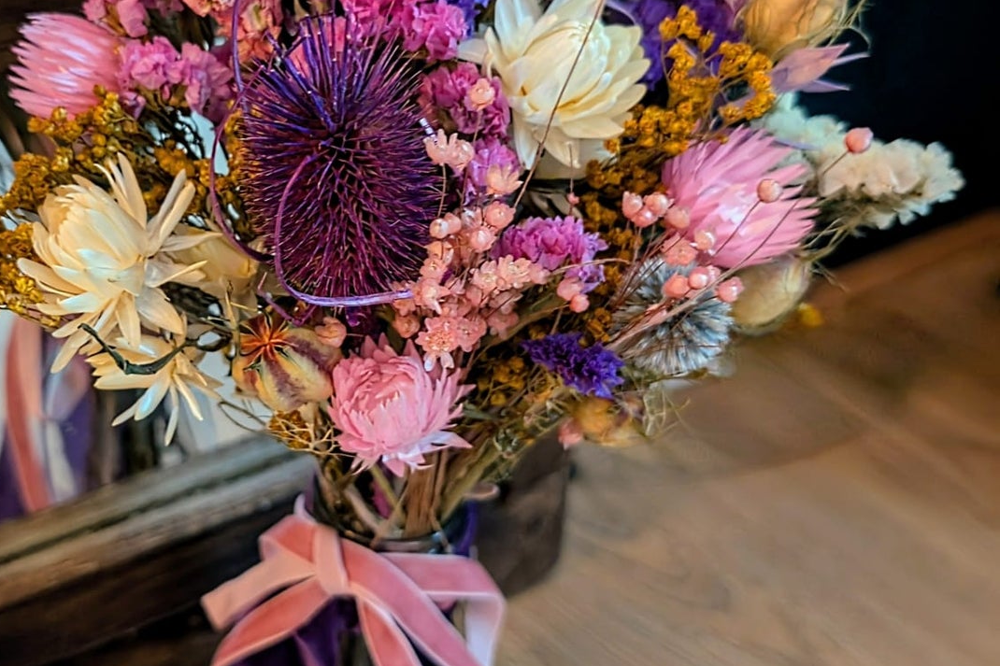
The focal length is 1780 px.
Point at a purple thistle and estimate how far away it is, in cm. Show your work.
Position in the image: (338, 164)
Opposite edges: (319, 19), (357, 304)
Size in pixels = √((357 − 319)² + (304 − 19)²) = 288 px
True size ≈ 5.7 cm
Distance = focal length × true size ÷ size in pixels = 1780 × 5.7 ÷ 288 = 35.2 cm
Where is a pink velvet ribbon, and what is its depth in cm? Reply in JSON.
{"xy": [385, 631], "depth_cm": 44.5}
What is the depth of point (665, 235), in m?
0.380
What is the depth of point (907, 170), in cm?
39.0
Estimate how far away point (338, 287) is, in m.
0.359
